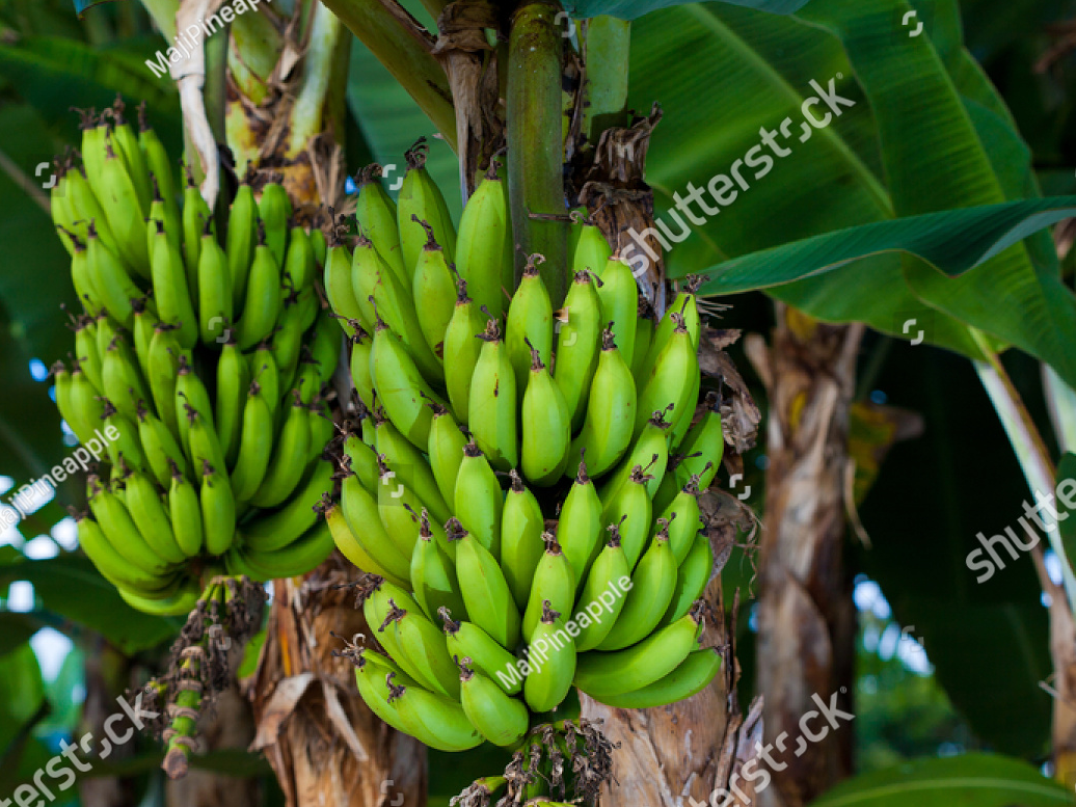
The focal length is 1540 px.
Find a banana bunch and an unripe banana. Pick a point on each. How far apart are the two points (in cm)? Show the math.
Banana bunch: at (512, 469), depth ~ 140.8 cm
Unripe banana: at (577, 345), depth ~ 139.9 cm
Difference in the image plane ~ 12.7 cm
Depth difference = 140.8 - 139.9 = 0.9 cm
Straight-line distance = sqrt(difference in the image plane**2 + depth difference**2) = sqrt(12.7**2 + 0.9**2) = 12.7 cm
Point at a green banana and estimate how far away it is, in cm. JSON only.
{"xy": [495, 401], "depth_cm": 137.5}
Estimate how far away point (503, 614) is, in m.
1.369
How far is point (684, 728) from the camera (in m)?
1.622
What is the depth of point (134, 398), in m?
1.776
